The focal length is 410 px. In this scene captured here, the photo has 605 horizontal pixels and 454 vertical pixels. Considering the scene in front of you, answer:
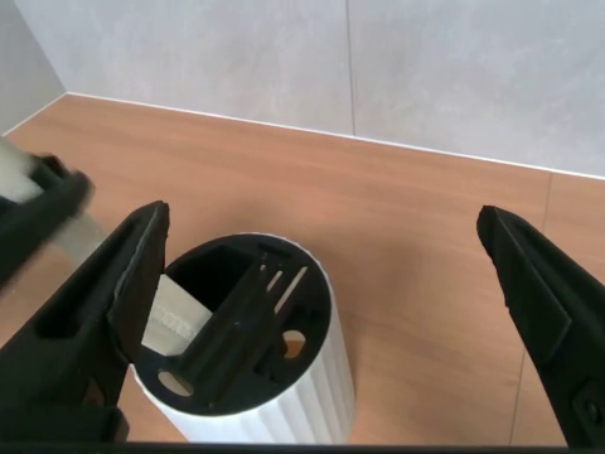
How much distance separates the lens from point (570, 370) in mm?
83

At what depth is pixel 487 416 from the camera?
41.7 centimetres

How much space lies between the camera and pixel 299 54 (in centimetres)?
67.2

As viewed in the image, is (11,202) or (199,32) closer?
(11,202)

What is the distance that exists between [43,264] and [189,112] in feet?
1.370

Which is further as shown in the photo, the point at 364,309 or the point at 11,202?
the point at 364,309

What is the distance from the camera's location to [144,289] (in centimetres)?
9.8

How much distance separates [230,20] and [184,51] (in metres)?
0.133

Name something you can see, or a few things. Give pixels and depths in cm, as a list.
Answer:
- holder [260, 377]: 25.4 cm

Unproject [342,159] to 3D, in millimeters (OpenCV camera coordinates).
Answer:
(67, -116, 713)

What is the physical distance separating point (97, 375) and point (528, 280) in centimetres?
9.3

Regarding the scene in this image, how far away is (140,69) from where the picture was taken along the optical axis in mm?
858

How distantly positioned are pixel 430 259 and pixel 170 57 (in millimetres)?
613

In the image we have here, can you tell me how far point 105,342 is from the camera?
0.079m

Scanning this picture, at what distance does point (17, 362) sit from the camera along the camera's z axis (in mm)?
67

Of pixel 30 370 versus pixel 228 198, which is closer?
pixel 30 370

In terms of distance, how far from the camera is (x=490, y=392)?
432mm

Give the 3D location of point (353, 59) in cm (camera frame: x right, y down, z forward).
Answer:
(7.8, -25.7, 64.0)
